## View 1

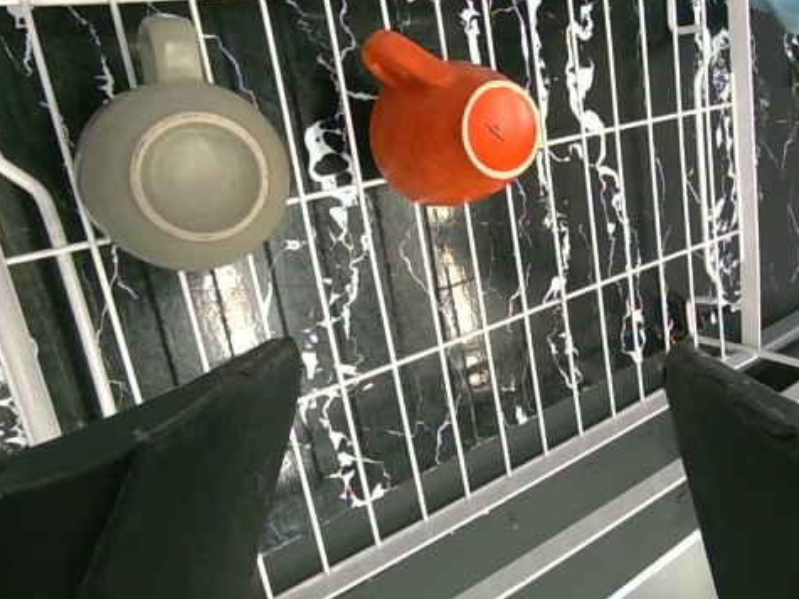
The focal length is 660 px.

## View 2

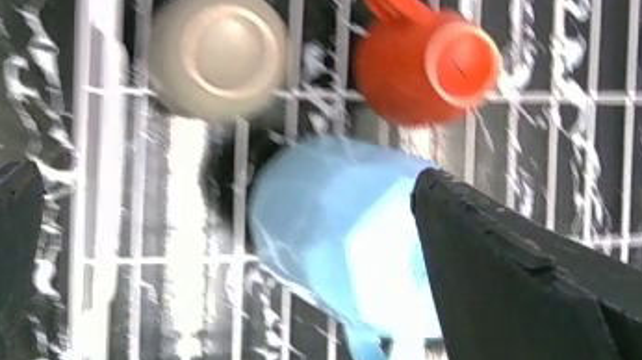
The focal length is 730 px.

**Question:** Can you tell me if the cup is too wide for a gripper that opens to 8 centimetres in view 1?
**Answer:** No.

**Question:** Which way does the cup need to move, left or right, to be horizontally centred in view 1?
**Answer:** Right.

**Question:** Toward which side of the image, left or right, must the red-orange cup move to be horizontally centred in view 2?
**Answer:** Left.

